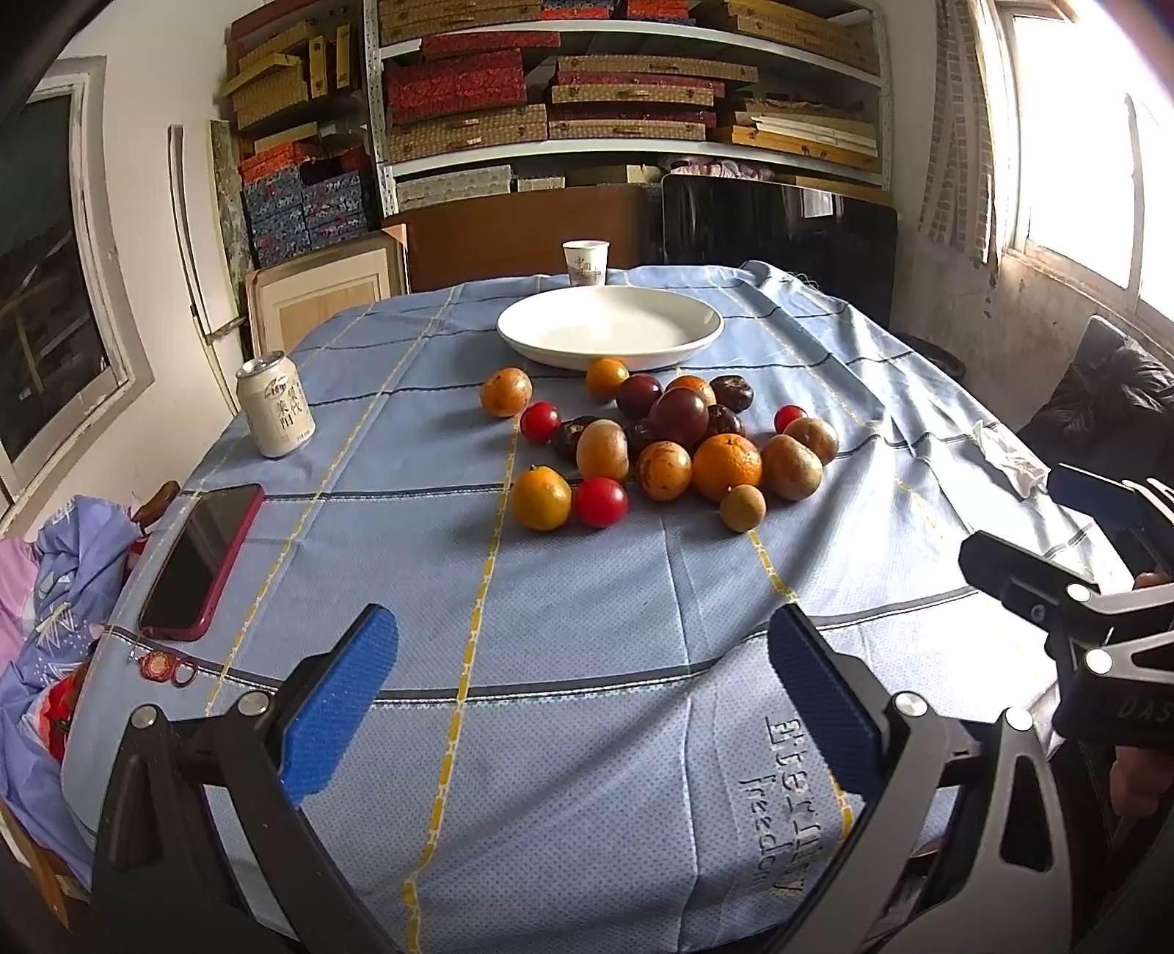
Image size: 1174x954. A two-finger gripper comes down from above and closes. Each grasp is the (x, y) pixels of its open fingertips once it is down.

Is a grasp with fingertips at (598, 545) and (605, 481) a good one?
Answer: Yes

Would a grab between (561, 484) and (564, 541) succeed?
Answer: Yes

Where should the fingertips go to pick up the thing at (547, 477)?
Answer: [[502, 509], [639, 502]]

